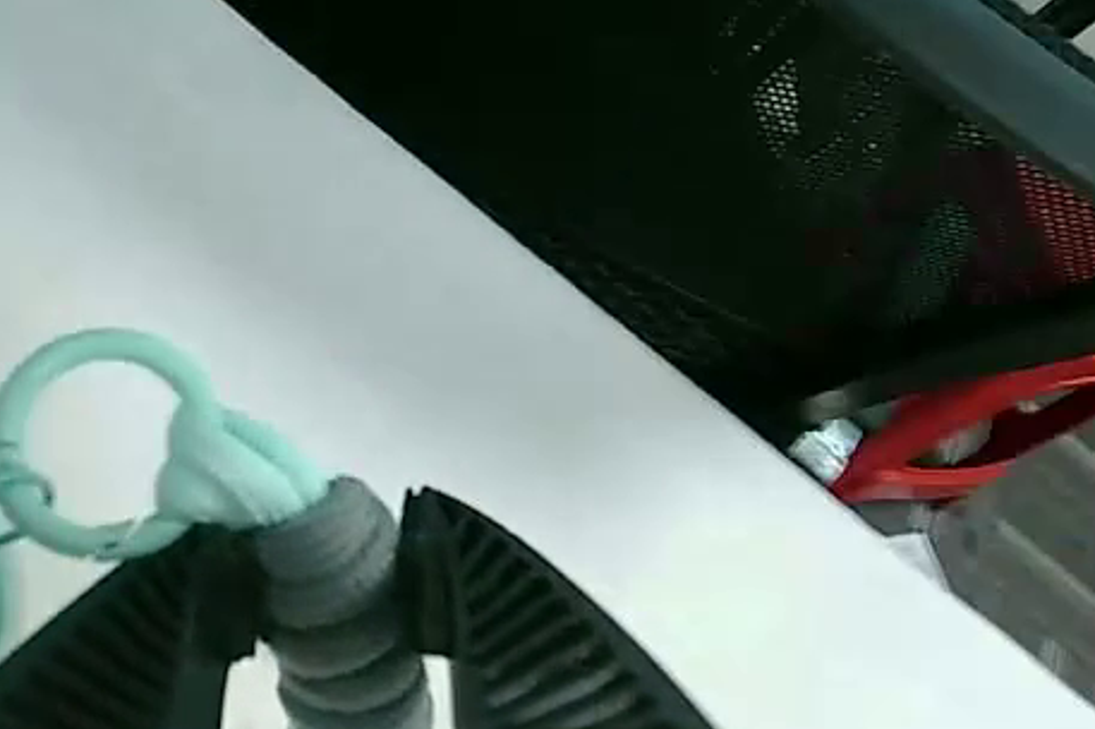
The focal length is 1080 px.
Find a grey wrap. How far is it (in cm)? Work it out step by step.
Pixel: (351, 672)
Opposite edges: (274, 649), (401, 625)
Size in the image = √((401 - 274)² + (649 - 625)²) = 129 px
Physical size ≈ 1.5 cm
Depth = focal length × physical size / size in the image = 1080 × 1.5 / 129 = 12.6 cm
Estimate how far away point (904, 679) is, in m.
0.411
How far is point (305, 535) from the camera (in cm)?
12.1
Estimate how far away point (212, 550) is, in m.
0.116
